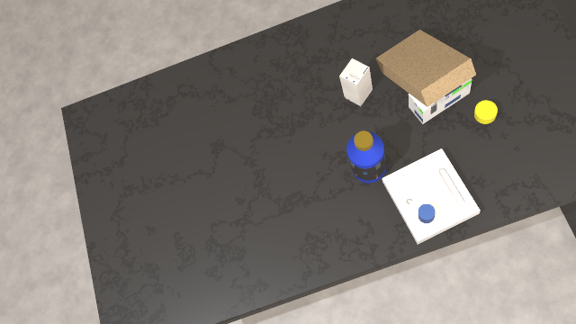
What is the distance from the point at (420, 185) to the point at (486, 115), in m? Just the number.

0.171

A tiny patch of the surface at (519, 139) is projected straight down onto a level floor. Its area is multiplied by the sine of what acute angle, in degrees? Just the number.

90

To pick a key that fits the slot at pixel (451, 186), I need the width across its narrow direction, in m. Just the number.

0.013

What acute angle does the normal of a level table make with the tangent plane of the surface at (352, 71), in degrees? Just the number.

90

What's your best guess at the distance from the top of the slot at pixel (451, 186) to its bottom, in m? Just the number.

0.007

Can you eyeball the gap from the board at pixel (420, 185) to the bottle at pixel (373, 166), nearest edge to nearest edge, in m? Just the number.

0.006

